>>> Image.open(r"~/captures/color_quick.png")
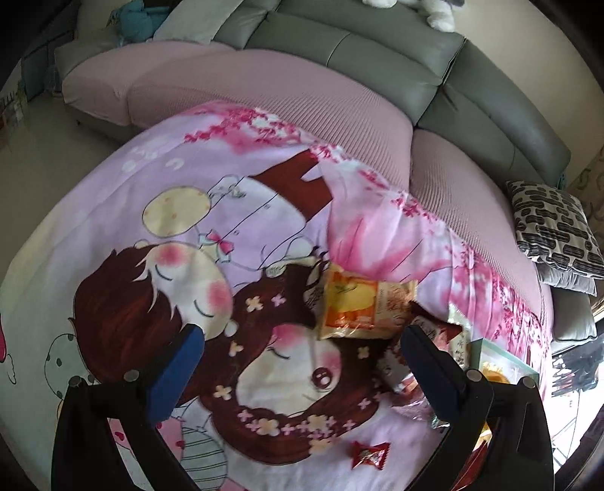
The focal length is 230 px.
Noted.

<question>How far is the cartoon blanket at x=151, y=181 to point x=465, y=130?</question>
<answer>The direct distance between the cartoon blanket at x=151, y=181 and point x=465, y=130 works out to 37.3 inches.</answer>
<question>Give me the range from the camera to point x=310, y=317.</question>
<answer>Looking through the camera, point x=310, y=317 is about 7.6 inches away.</answer>
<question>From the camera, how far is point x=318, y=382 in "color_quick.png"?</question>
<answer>By my estimate, point x=318, y=382 in "color_quick.png" is 6.7 inches from the camera.</answer>
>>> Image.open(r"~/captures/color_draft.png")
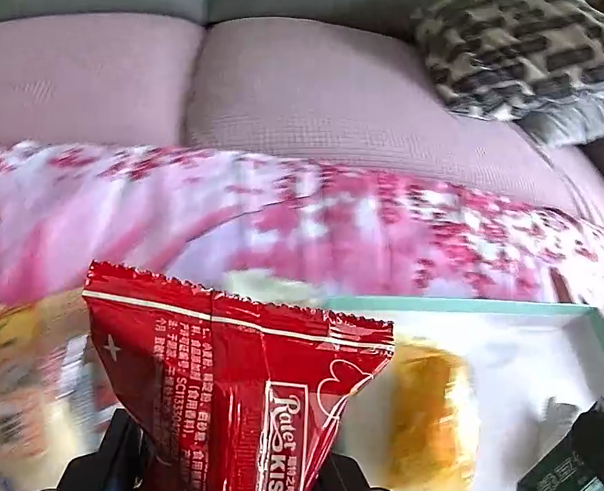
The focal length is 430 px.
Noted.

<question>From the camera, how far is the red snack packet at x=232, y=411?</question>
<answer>The picture puts the red snack packet at x=232, y=411 at a depth of 3.0 inches.</answer>
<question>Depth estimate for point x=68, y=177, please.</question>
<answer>From the lens, point x=68, y=177 is about 12.7 inches away.</answer>
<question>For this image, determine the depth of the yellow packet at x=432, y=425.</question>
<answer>The camera sees the yellow packet at x=432, y=425 at a depth of 7.8 inches.</answer>
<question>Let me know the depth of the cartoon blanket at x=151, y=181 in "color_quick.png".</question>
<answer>The estimated depth of the cartoon blanket at x=151, y=181 in "color_quick.png" from the camera is 7.6 inches.</answer>
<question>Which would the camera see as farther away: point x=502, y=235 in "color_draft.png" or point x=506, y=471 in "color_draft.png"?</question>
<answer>Of point x=502, y=235 in "color_draft.png" and point x=506, y=471 in "color_draft.png", the one sitting further away is point x=502, y=235 in "color_draft.png".</answer>
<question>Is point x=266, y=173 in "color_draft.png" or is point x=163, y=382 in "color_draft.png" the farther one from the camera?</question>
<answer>Checking point x=266, y=173 in "color_draft.png" against point x=163, y=382 in "color_draft.png", the farther from the camera turns out to be point x=266, y=173 in "color_draft.png".</answer>
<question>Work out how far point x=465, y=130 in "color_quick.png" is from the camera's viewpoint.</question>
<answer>The camera's distance to point x=465, y=130 in "color_quick.png" comes out to 23.4 inches.</answer>
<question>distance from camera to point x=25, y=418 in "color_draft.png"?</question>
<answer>The estimated depth of point x=25, y=418 in "color_draft.png" from the camera is 5.7 inches.</answer>
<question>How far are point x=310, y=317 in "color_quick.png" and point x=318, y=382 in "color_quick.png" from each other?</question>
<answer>The straight-line distance between point x=310, y=317 in "color_quick.png" and point x=318, y=382 in "color_quick.png" is 2.2 inches.</answer>
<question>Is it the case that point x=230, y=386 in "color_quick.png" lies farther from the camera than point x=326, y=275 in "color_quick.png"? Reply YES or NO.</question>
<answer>NO.</answer>
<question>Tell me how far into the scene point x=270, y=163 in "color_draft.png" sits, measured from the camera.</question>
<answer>From where the picture was taken, point x=270, y=163 in "color_draft.png" is about 16.0 inches away.</answer>
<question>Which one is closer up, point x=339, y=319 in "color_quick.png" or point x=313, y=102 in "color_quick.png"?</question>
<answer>For point x=339, y=319 in "color_quick.png" versus point x=313, y=102 in "color_quick.png", closer to the camera is point x=339, y=319 in "color_quick.png".</answer>
